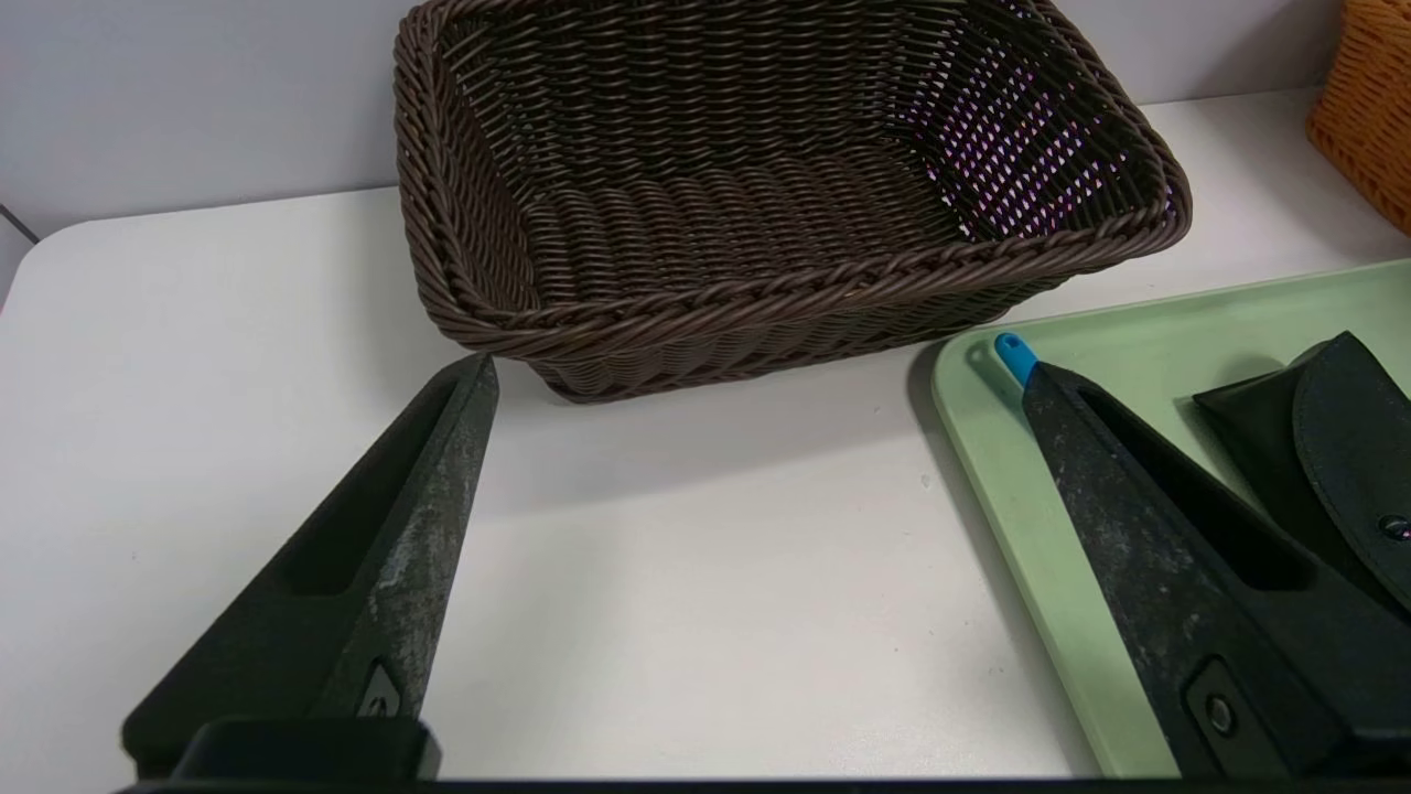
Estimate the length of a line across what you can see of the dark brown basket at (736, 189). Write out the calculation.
Physical span ≈ 29.5 cm
Edges: (402, 200), (1188, 200)
Apparent span = 1188 - 402 = 786 px
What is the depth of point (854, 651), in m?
0.275
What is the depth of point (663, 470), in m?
0.313
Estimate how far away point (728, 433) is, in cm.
32.4
